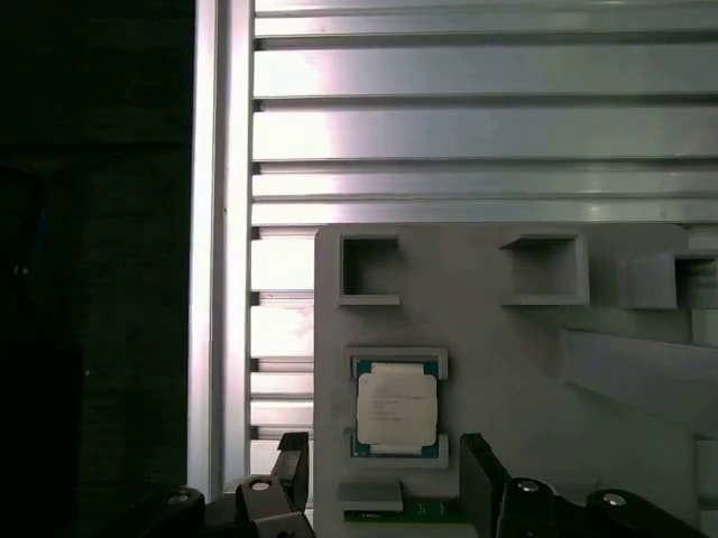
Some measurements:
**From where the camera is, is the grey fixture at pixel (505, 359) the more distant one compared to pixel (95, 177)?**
no

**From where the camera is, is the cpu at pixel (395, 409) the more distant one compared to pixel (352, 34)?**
no

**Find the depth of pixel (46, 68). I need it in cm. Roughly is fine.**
The camera is 116 cm from pixel (46, 68).

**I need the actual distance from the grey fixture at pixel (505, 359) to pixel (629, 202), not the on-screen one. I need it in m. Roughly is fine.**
Somewhere around 0.12 m.

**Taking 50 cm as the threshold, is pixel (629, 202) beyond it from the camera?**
no

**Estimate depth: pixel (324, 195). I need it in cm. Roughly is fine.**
Roughly 27 cm from the viewpoint.

